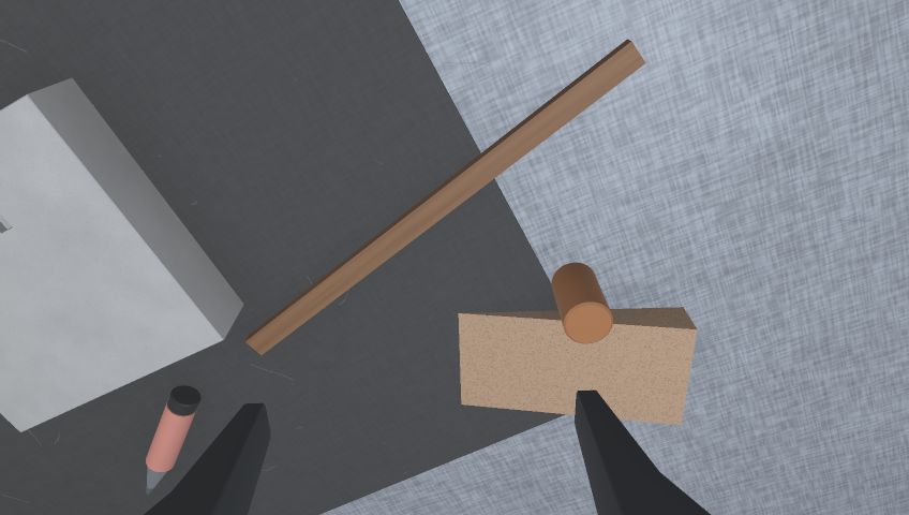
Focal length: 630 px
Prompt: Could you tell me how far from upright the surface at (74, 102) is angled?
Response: 0 degrees

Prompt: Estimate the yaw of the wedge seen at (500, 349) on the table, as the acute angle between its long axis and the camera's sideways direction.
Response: 2 degrees

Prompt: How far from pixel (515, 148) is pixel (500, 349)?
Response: 12.7 cm

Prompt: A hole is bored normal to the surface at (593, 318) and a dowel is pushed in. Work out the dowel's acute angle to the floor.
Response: 90 degrees

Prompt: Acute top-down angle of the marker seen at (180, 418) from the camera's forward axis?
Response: 27 degrees

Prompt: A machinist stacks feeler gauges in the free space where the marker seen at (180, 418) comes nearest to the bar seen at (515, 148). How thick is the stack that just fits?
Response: 5.4 cm

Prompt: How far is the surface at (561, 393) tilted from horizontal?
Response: 10 degrees

